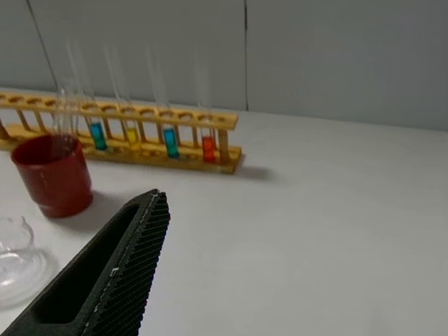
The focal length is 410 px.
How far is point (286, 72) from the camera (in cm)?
74.4
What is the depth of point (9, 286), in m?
0.46
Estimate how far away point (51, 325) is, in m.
0.08
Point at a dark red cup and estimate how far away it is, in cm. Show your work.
Pixel: (55, 170)
Endpoints: (38, 137), (76, 213)
Size in the image = sqrt((76 - 38)^2 + (213 - 137)^2) = 85 px
Real size ≈ 11.1 cm
Depth = focal length * real size / size in the image = 410 * 11.1 / 85 = 53.5 cm
